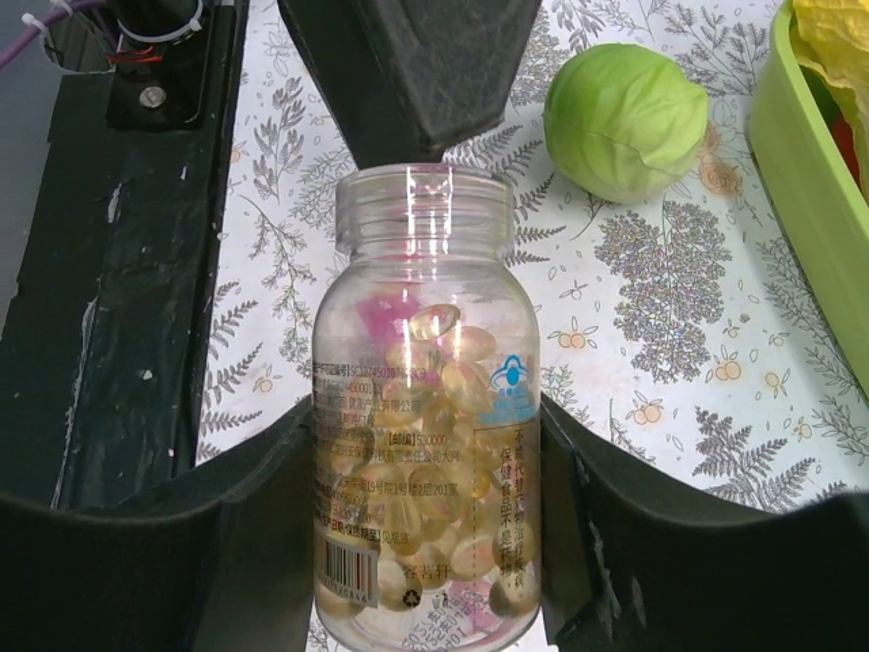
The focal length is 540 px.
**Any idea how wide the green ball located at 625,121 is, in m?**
0.091 metres

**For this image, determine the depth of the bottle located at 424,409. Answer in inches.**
3.8 inches

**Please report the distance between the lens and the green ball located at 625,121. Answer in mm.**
288 millimetres

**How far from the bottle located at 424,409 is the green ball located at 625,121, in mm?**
253 millimetres

